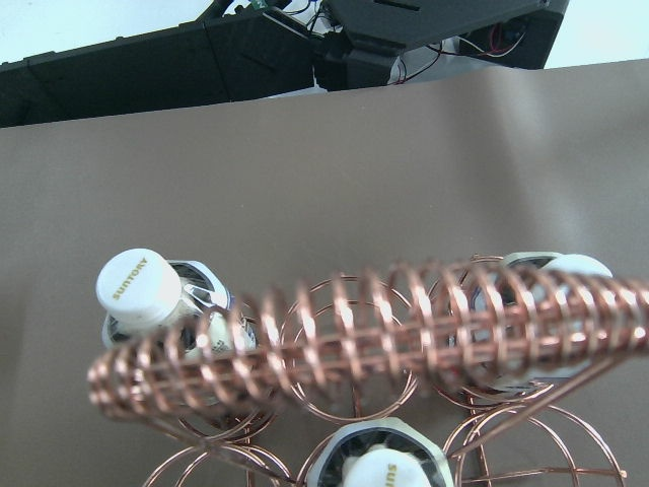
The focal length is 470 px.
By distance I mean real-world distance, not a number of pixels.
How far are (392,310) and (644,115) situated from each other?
0.33 m

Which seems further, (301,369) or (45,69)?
(45,69)

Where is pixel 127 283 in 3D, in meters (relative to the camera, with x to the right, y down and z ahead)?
(-0.081, 0.015, 0.192)

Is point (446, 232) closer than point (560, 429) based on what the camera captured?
No

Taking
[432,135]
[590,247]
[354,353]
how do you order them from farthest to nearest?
[432,135]
[590,247]
[354,353]

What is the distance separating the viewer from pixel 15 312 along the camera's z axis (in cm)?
42.2

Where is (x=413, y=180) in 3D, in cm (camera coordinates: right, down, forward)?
(8.4, -6.3, 45.2)

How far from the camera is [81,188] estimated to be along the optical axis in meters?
0.47

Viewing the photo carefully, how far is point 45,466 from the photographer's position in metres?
0.37

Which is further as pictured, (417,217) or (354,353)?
(417,217)

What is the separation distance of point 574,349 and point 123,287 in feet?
0.54

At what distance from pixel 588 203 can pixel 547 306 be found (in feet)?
1.16

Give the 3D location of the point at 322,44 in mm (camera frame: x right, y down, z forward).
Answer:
(-2, -232, 542)

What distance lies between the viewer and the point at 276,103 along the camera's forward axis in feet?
1.63

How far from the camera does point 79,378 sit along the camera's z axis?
1.296 ft

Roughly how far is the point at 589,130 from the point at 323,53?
0.955ft

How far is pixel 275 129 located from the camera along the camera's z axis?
48.5 centimetres

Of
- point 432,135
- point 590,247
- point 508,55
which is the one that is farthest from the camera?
point 508,55

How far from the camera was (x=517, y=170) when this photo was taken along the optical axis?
44.8 cm

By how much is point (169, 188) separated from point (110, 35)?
388mm

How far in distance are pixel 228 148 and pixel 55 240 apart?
187mm

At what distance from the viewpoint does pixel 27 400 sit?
1.281ft

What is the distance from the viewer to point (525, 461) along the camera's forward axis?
350 mm
